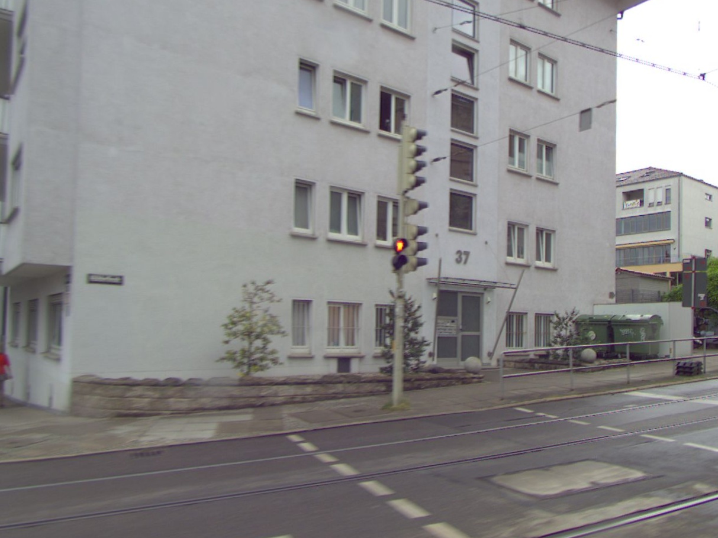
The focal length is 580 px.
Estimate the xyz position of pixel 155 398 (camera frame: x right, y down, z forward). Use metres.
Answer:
(-3.50, 2.16, 10.09)

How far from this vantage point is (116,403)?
33.4ft

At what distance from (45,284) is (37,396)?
254 cm

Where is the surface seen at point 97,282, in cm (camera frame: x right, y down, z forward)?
(-495, 26, 1127)

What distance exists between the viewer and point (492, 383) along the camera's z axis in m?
12.7

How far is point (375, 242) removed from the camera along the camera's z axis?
49.6ft

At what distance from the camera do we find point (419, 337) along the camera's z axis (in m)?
13.6

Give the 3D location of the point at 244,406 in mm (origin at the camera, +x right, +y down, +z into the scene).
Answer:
(-2028, 2352, 10345)

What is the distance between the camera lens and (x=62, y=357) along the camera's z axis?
443 inches

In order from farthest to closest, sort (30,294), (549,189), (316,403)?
(549,189) → (30,294) → (316,403)

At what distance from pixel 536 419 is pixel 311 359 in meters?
6.21

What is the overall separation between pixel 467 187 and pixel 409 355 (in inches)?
203

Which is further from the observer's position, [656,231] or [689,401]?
[656,231]

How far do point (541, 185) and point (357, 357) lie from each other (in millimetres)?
9088

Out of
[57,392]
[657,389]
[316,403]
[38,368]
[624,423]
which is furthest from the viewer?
[38,368]

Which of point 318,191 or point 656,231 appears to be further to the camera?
point 656,231

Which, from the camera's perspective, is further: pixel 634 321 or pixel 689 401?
pixel 634 321

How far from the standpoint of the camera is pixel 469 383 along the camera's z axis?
12.7m

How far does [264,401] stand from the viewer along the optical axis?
10.6m

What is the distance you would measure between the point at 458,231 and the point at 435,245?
1.00m

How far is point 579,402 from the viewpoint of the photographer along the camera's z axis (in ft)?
35.0

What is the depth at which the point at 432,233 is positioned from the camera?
16371 millimetres

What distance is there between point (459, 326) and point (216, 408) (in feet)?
27.7
